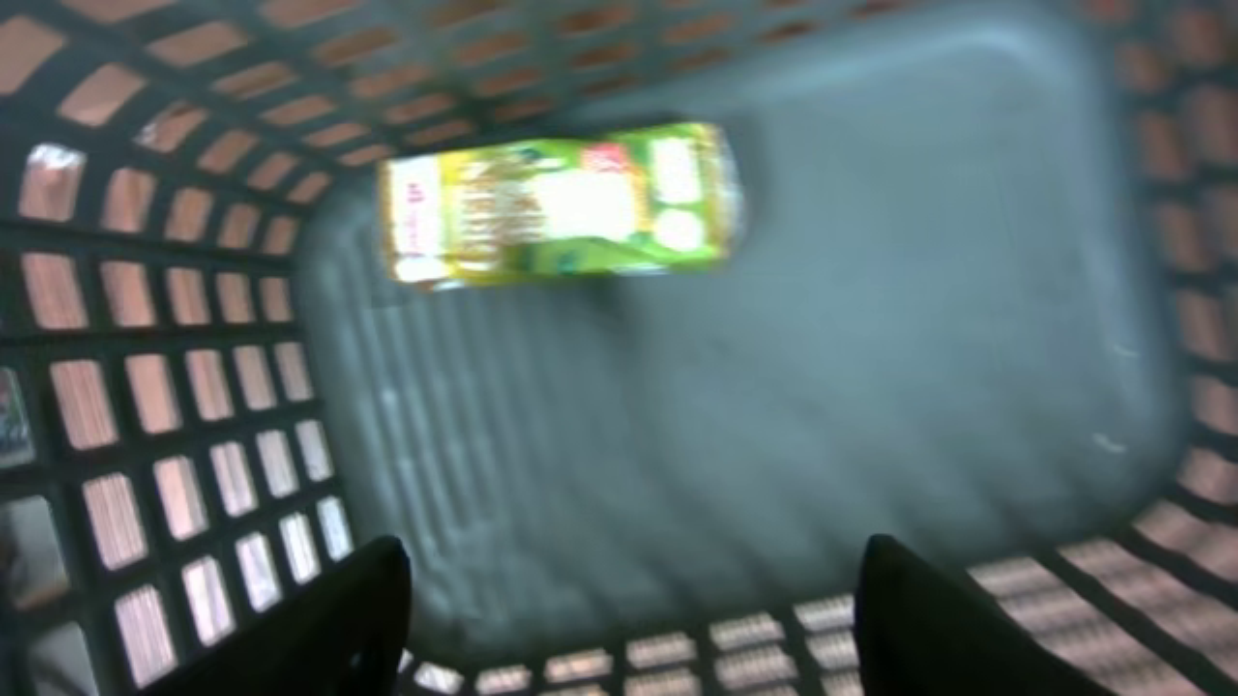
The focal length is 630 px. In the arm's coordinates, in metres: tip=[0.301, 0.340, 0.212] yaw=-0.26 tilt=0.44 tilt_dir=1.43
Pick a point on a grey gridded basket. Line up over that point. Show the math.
Grey gridded basket: pixel (633, 447)
Spot straight below the gripper: (643, 417)
Error right in the picture ≈ -0.005 m
Error up in the picture ≈ -0.014 m
Picture right, in the arm's axes = (cos(yaw), sin(yaw)) = (cos(-0.26), sin(-0.26)) = (0.966, -0.257)
Picture up, in the arm's axes = (-sin(yaw), cos(yaw)) = (0.257, 0.966)
Move = error right × picture right + error up × picture up = -0.005 × (0.966, -0.257) + (-0.014) × (0.257, 0.966) = (-0.008, -0.012) m
New position = tip + move = (0.301, 0.340) + (-0.008, -0.012) = (0.293, 0.328) m
Length of the move = √((-0.008)² + (-0.012)²) = 0.014 m
Lined up already (within 0.02 m)? 0.014 < 0.02, so yes
